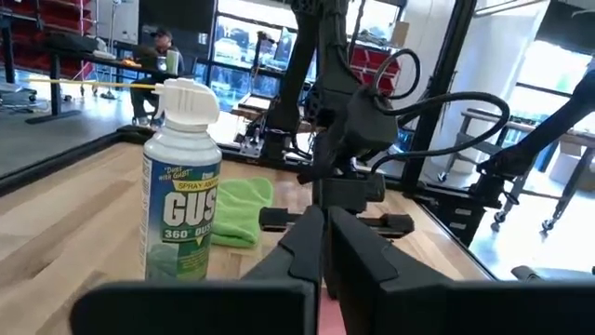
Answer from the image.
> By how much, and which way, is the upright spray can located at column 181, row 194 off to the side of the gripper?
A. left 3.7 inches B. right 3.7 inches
A.
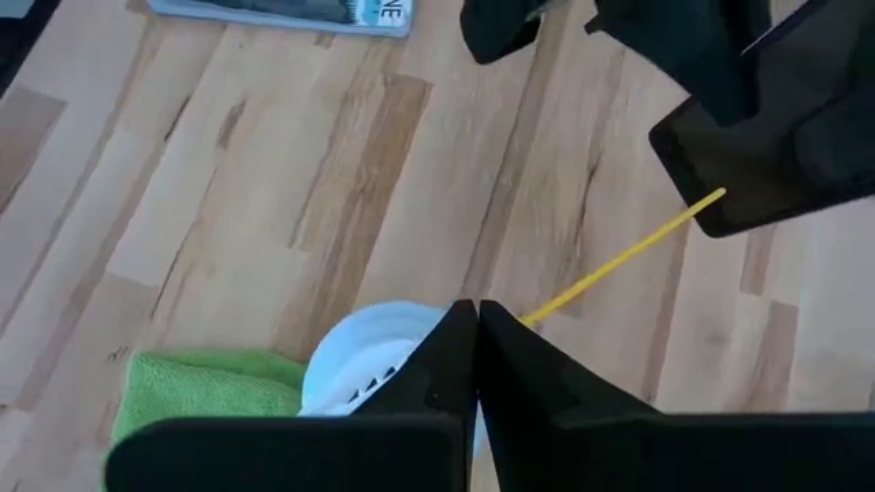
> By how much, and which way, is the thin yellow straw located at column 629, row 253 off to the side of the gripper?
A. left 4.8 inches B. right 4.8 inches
B.
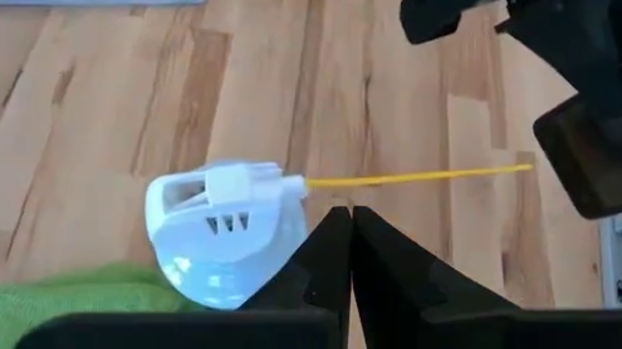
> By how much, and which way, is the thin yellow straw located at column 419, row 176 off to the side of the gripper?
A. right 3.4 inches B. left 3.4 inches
A.
